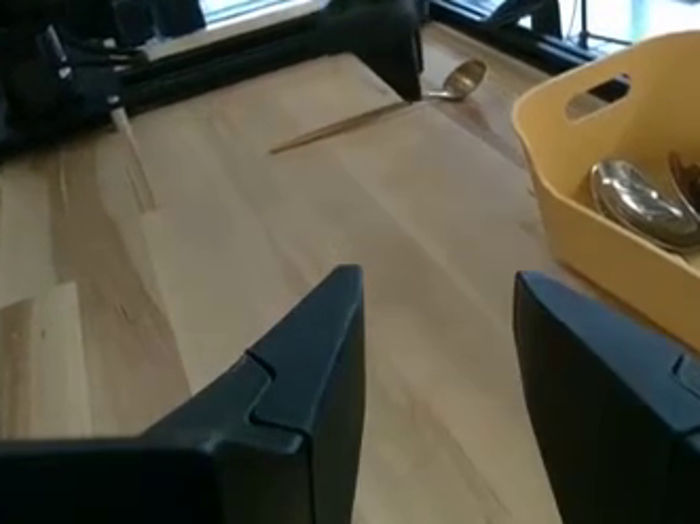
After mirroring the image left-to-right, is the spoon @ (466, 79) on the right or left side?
left
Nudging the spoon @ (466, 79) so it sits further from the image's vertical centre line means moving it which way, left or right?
right
